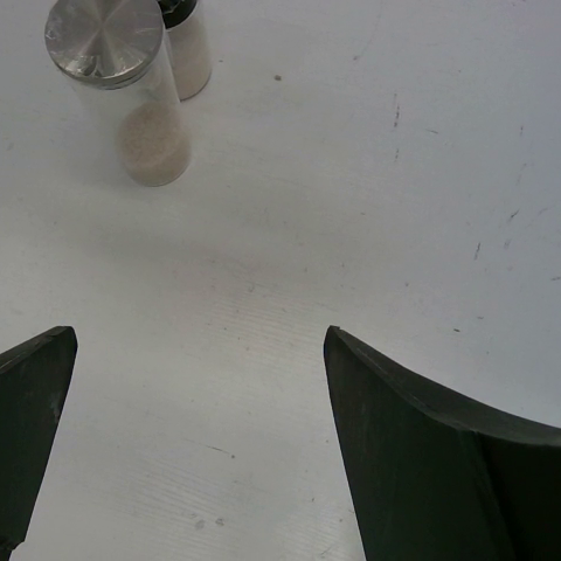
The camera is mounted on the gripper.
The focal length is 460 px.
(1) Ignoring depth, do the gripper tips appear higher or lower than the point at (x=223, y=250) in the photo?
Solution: Lower
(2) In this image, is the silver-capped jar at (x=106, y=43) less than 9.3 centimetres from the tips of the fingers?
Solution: No
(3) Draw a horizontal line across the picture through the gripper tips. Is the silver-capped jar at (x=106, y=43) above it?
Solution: Yes
